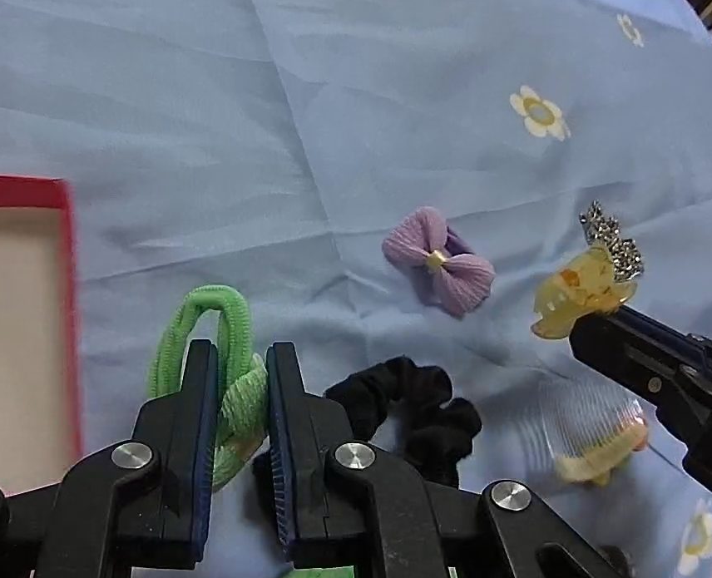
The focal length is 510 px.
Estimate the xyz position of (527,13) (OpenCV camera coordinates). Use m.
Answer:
(0.156, -0.220, 0.371)

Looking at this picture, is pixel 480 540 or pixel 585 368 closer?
pixel 480 540

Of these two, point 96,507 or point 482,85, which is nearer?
point 96,507

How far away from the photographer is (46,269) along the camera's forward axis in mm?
159

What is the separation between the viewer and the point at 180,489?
0.249 feet

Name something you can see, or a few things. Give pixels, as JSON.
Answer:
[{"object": "red box", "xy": [63, 259]}, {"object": "green hair tie", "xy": [208, 338]}]

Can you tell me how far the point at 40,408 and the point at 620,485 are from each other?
0.265m

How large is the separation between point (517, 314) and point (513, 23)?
0.808 feet

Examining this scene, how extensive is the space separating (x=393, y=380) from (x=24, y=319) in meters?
0.134

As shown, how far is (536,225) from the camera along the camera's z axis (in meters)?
0.272

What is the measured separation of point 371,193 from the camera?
229mm

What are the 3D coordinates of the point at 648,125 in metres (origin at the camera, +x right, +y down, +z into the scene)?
(0.270, -0.131, 0.390)

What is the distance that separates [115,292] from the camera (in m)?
0.168

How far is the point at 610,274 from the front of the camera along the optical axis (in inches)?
7.25

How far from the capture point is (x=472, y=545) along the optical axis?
0.075 metres

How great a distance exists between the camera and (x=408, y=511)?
7.3 centimetres

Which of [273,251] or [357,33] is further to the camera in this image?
[357,33]

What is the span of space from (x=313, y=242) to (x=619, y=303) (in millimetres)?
127
